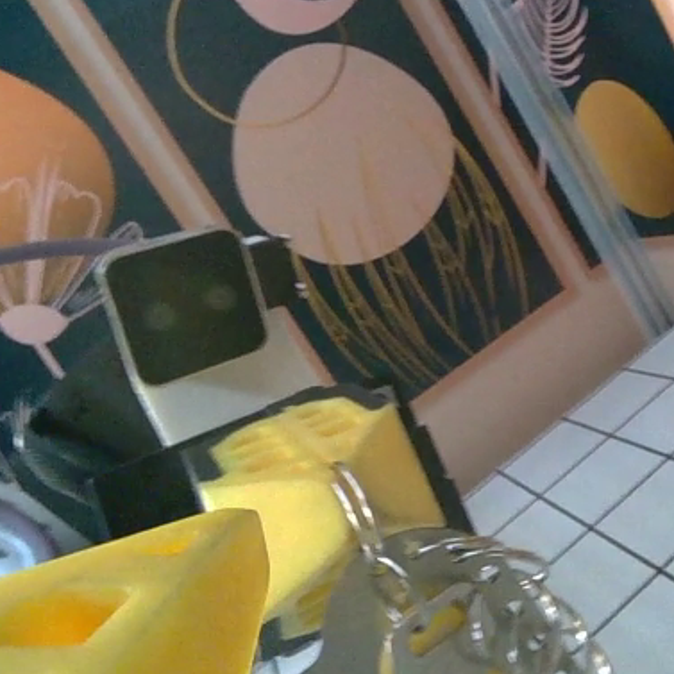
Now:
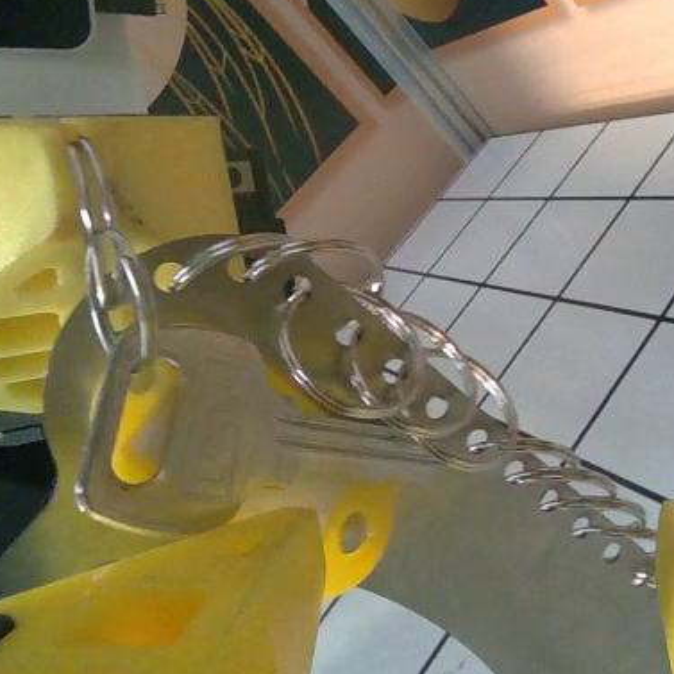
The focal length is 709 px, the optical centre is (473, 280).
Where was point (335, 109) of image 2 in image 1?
[547, 272]
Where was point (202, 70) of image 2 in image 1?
[451, 223]
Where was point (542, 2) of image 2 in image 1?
out of view
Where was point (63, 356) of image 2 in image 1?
moved
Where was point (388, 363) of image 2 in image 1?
moved
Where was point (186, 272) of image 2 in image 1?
moved
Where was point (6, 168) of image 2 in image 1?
moved
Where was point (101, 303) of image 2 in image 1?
moved
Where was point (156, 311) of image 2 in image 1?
moved
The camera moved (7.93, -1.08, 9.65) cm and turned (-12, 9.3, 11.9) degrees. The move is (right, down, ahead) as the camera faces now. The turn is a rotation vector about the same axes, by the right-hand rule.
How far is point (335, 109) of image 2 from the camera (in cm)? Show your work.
Match in image 1: (547, 272)
Lens distortion: small
With the camera's turn undone = (547, 272) rotated by (12, -9.3, -11.9) degrees = (413, 118)
Parallax in x = 413 − 335 = 78 px
Pixels from centre = 413 − 473 = -60 px
Depth = (focal length × move right − pixels from centre × move ahead) ÷ parallax = (709 × 7.93 − (-60) × 9.65) ÷ 78 = (5622.37 − (-579)) ÷ 78 = 6201.37 ÷ 78 = 79.5 cm
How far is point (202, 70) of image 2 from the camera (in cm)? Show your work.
Match in image 1: (451, 223)
Lens distortion: small
With the camera's turn undone = (451, 223) rotated by (12, -9.3, -11.9) degrees = (303, 85)
Parallax in x = 303 − 202 = 101 px
Pixels from centre = 303 − 473 = -170 px
Depth = (focal length × move right − pixels from centre × move ahead) ÷ parallax = (709 × 7.93 − (-170) × 9.65) ÷ 101 = (5622.37 − (-1640.5)) ÷ 101 = 7262.87 ÷ 101 = 71.9 cm
